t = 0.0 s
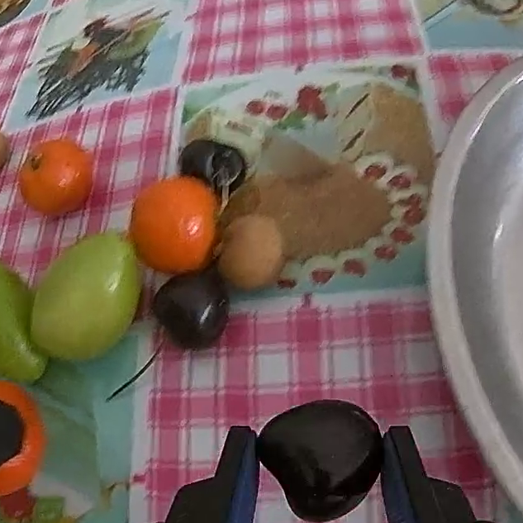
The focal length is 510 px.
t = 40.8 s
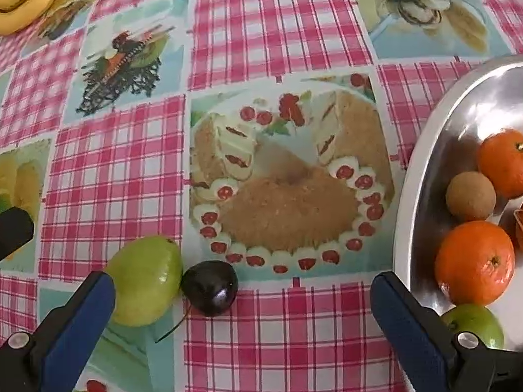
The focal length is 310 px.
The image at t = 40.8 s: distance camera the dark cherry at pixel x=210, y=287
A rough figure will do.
Estimated at 14 centimeters.
